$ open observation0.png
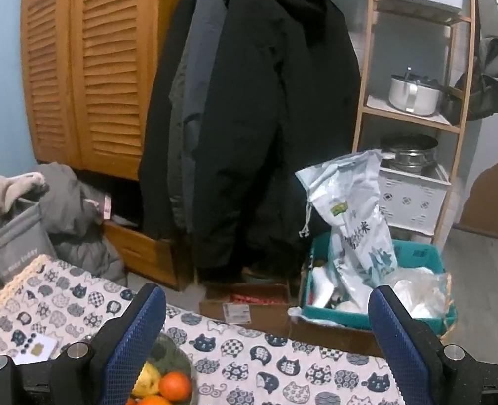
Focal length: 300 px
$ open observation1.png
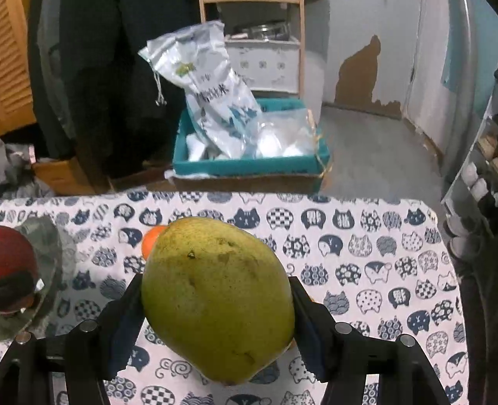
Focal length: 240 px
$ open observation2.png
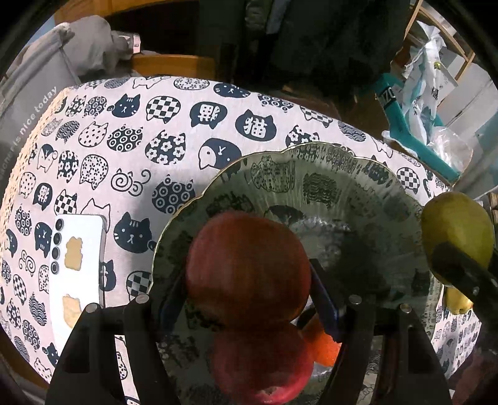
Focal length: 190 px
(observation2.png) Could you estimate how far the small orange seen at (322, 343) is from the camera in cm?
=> 10.2 centimeters from the camera.
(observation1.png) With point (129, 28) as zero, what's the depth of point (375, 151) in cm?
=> Point (375, 151) is 77.2 centimeters farther back.
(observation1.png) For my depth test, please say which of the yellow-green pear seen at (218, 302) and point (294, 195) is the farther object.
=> Point (294, 195) is the farther one.
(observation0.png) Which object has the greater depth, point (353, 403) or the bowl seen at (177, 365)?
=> The bowl seen at (177, 365) is the farther one.
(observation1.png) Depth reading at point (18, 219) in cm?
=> Looks like 35.1 centimeters.
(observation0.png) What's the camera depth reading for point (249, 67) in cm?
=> About 59.1 centimeters.
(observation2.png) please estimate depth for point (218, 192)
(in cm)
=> Somewhere near 15.9 centimeters.
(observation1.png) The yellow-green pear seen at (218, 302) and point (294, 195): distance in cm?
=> approx 31.4 centimeters
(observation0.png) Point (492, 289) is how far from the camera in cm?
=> 102.0 centimeters or so.
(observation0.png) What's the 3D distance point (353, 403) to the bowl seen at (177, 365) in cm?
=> Around 28.5 centimeters, point to point.
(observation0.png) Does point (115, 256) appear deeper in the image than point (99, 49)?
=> Yes.
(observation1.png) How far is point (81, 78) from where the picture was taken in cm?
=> I'd say 40.1 centimeters.
